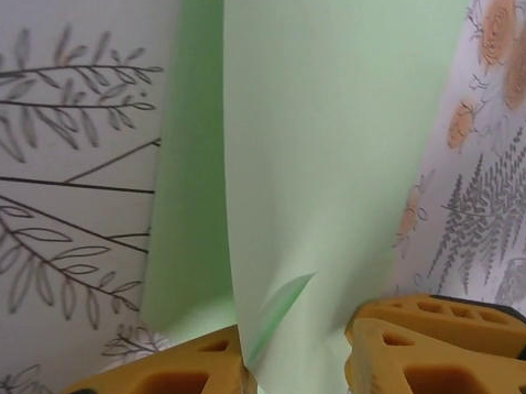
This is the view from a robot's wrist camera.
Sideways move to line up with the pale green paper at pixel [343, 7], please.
Right by 0.9 cm.
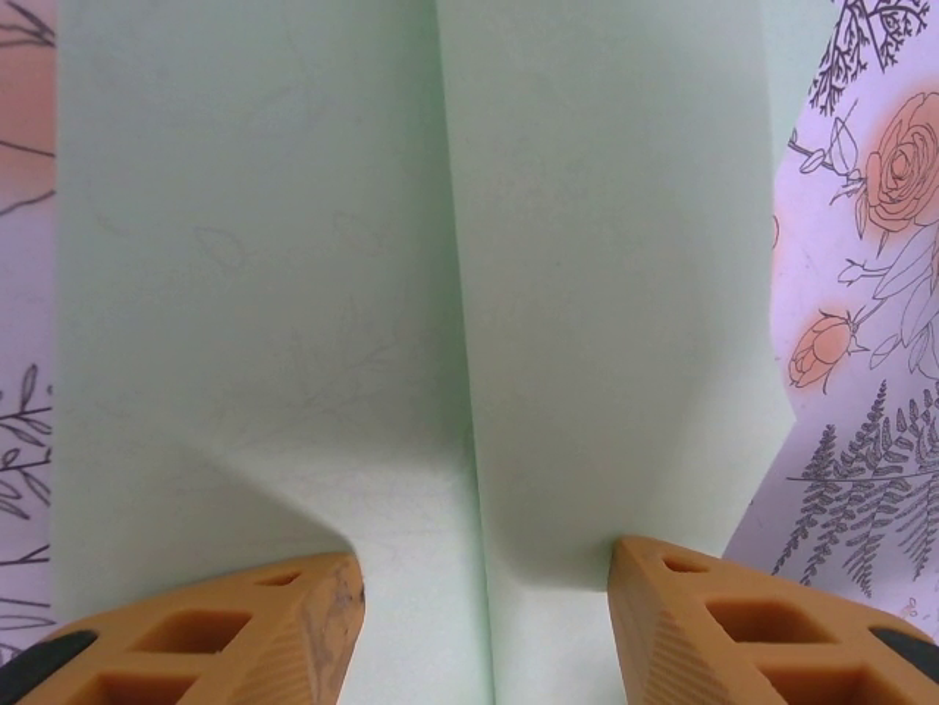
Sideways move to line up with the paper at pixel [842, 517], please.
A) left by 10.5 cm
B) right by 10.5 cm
B
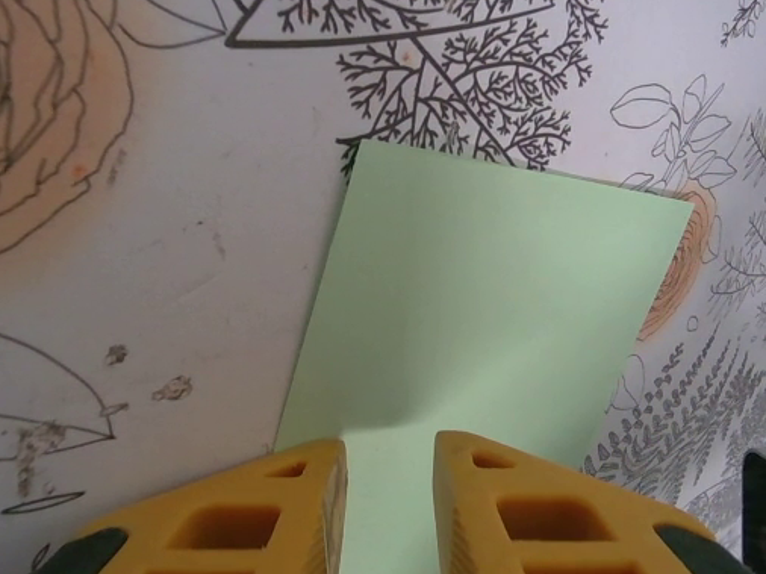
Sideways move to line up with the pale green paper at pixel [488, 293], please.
Right by 1.7 cm.
